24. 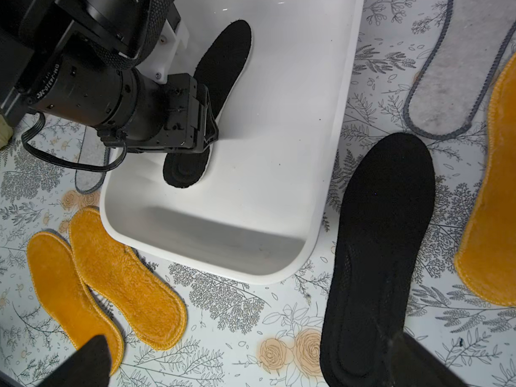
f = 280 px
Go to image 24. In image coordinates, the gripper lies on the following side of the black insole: left.
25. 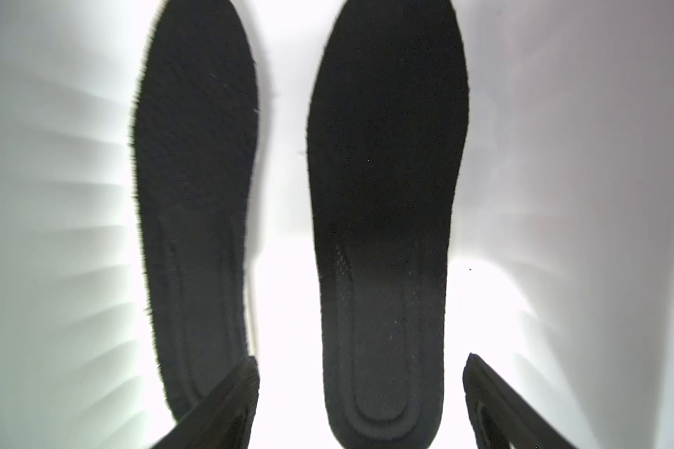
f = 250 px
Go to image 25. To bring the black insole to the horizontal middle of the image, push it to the right.
